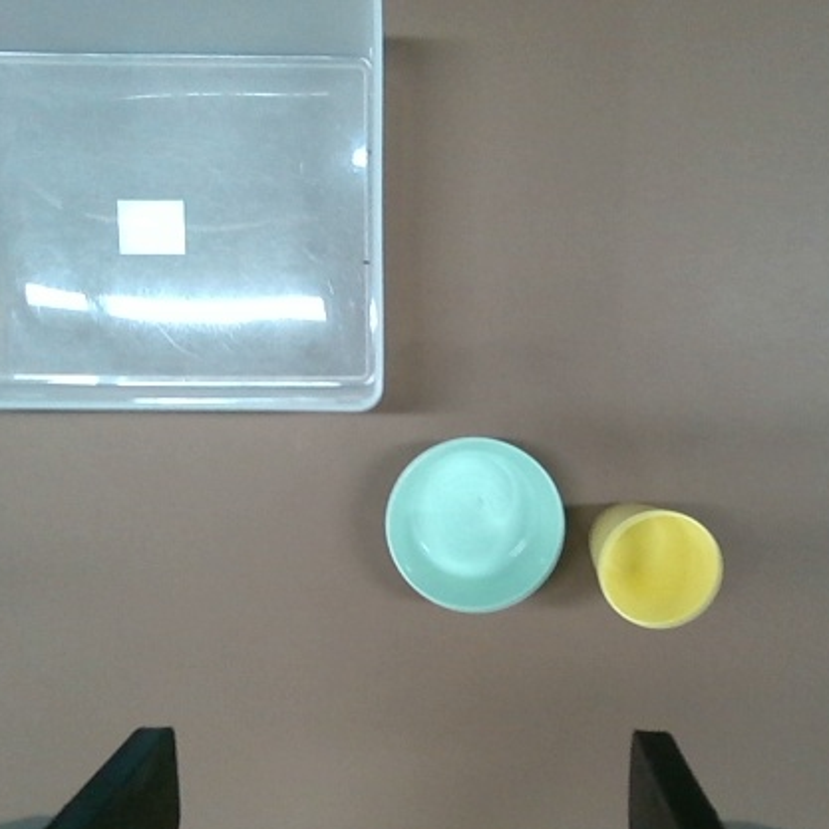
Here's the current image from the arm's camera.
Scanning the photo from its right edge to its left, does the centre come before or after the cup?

after

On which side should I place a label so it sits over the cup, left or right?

right

